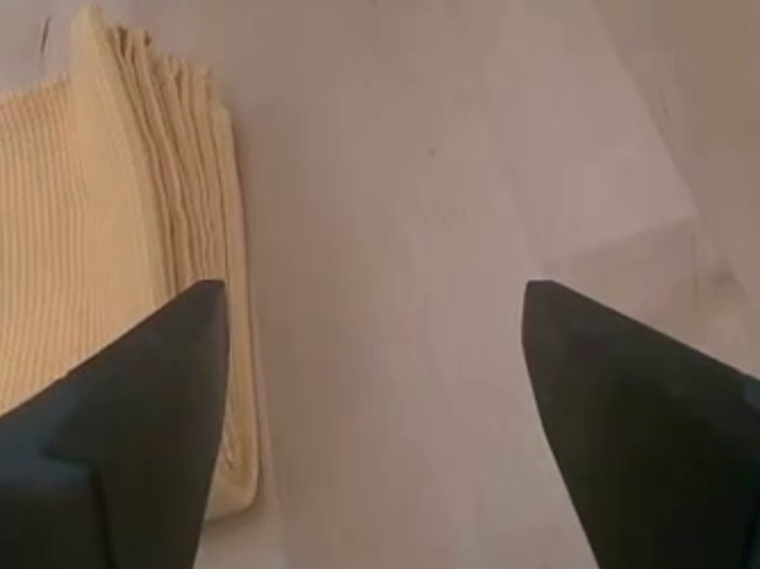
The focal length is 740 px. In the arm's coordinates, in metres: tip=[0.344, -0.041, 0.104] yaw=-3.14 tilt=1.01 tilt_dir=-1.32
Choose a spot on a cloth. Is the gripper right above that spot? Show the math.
Cloth: pixel (73, 253)
Spot straight below the gripper: (507, 499)
Gap right in the picture ~ -0.140 m
Gap up in the picture ~ 0.092 m
Picture right, in the arm's axes = (cos(yaw), sin(yaw)) = (cos(-3.14), sin(-3.14)) = (-1.000, -0.002)
Picture up, in the arm's axes = (-sin(yaw), cos(yaw)) = (0.002, -1.000)
Move = gap right * picture right + gap up * picture up = -0.140 * (-1.000, -0.002) + 0.092 * (0.002, -1.000) = (0.140, -0.092) m
New position = tip + move = (0.344, -0.041) + (0.140, -0.092) = (0.484, -0.133) m
Length of the move = sqrt(0.140**2 + (-0.092)**2) = 0.168 m
Lined up (within 0.02 m)? 0.168 >= 0.02, so no
